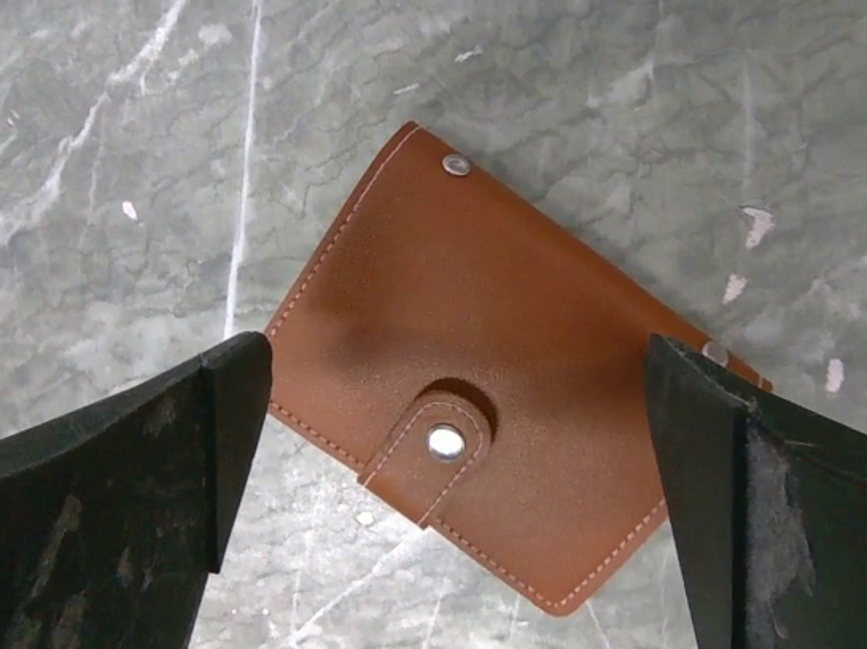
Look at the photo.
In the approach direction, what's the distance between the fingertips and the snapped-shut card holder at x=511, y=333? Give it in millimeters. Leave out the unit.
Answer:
10
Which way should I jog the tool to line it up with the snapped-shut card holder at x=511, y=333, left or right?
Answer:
right
